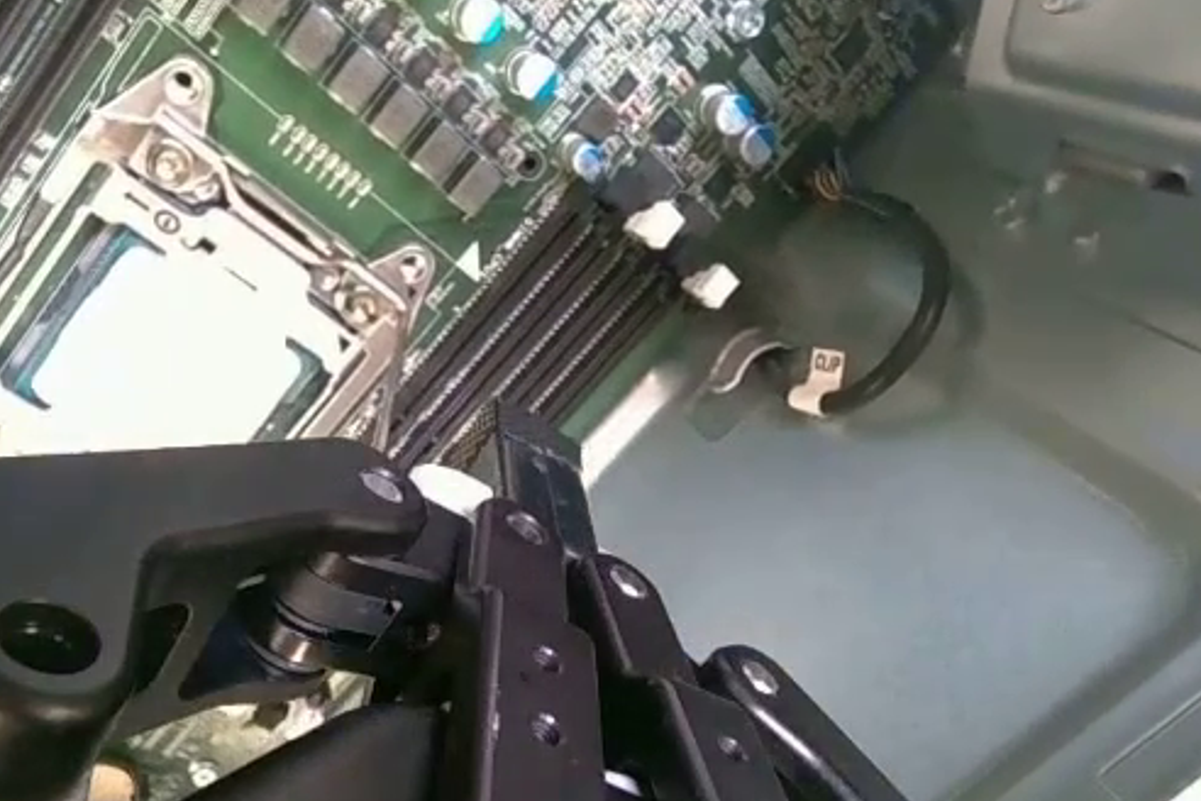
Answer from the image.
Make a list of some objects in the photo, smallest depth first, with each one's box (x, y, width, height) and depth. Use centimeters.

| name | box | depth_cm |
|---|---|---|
| black cable | [820, 190, 132, 228] | 17.2 |
| black memory slot | [395, 190, 191, 237] | 20.6 |
| black memory slot | [393, 227, 229, 237] | 21.9 |

